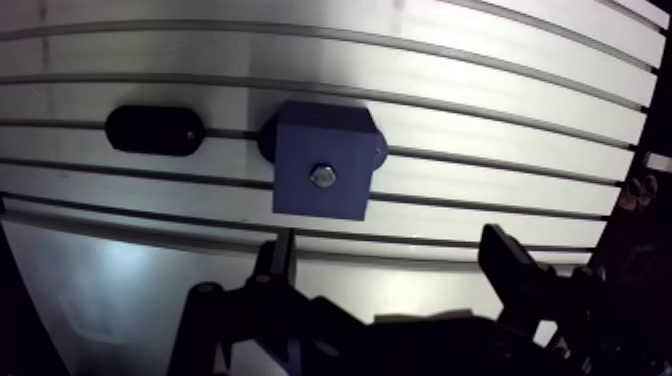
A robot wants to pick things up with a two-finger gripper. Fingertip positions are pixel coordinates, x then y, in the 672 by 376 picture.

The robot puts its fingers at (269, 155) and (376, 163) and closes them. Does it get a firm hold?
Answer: Yes

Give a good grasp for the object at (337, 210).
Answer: [[268, 155], [377, 164]]

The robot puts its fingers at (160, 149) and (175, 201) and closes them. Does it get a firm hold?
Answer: No

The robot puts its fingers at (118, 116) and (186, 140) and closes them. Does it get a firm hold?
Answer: No

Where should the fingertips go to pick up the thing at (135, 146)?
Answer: [[153, 95], [156, 160]]

